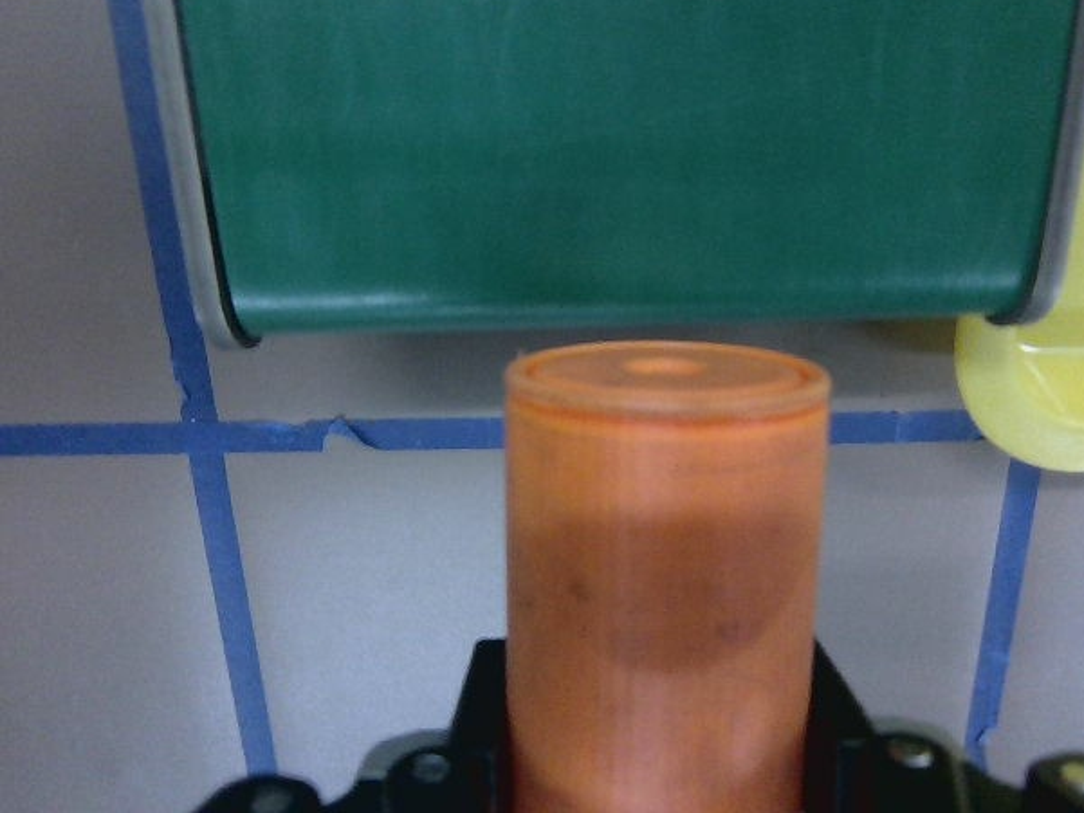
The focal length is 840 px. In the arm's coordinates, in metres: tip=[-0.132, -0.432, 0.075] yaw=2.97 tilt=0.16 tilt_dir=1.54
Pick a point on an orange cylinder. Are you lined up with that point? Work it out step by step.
Orange cylinder: at (668, 460)
Spot straight below the gripper: (614, 495)
Gap right in the image ≈ 0.001 m
Gap up in the image ≈ 0.057 m
Image right, in the arm's axes = (cos(yaw), sin(yaw)) = (cos(2.97), sin(2.97)) = (-0.985, 0.171)
Image up, in the arm's axes = (-sin(yaw), cos(yaw)) = (-0.171, -0.985)
Move = gap right × image right + gap up × image up = 0.001 × (-0.985, 0.171) + 0.057 × (-0.171, -0.985) = (-0.011, -0.056) m
Goal = tip + move = (-0.132, -0.432) + (-0.011, -0.056) = (-0.143, -0.488) m
Length of the move = √((-0.011)² + (-0.056)²) = 0.057 m
Lined up (within 0.02 m)? 0.057 ≥ 0.02, so no
